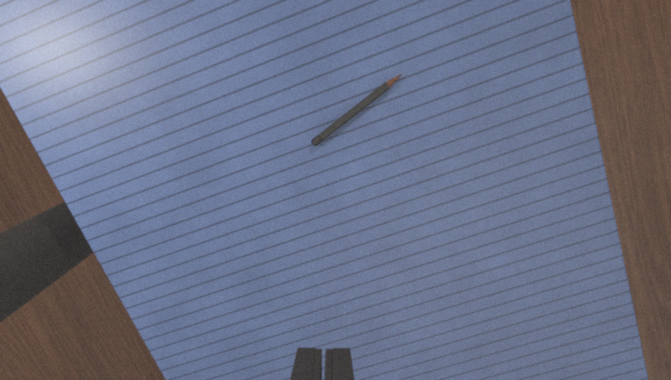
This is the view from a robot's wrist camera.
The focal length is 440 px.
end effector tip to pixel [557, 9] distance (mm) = 380
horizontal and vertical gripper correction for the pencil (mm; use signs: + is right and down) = (19, -36)
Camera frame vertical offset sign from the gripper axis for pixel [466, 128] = up
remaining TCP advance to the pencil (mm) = 296
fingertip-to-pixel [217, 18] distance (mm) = 346
